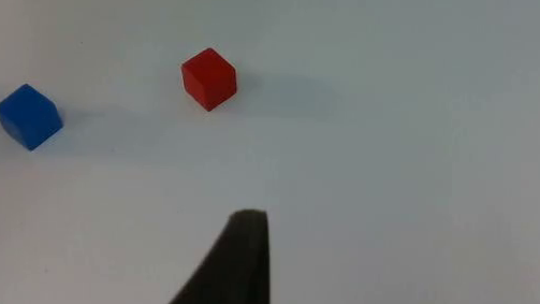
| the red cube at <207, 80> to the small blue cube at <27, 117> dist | 12.6 cm |
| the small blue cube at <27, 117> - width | 3.8 cm |
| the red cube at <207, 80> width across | 4.2 cm |
